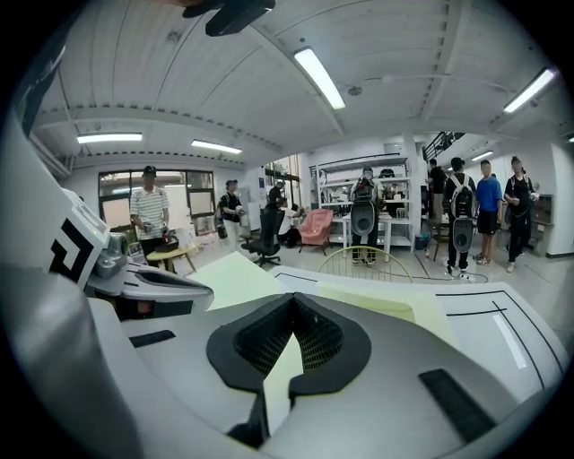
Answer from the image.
**Give me the depth of point 252,148. Give it in feet. Number only.**
11

**From the camera's point of view, is point 343,185 or point 378,266 farther away?**
point 343,185

**How much larger is the depth of point 378,123 than that of point 357,194 in feet? Number only.**
2

**Estimate the distance from the camera to point 355,112. Give it in feet. Number only.**
7

**Tell me the distance from the viewpoint to point 414,179. Give it in feet. Number only.**
7

**Estimate the real-world distance between point 343,185 and point 355,112. Give it in feet. Number only.**
5

